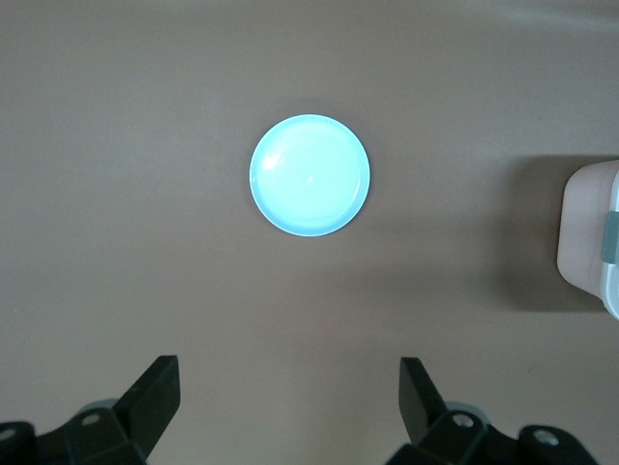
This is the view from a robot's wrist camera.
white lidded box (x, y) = [590, 237]
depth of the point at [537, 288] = 0.622 meters
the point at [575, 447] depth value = 0.094 meters
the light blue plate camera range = 0.590 meters
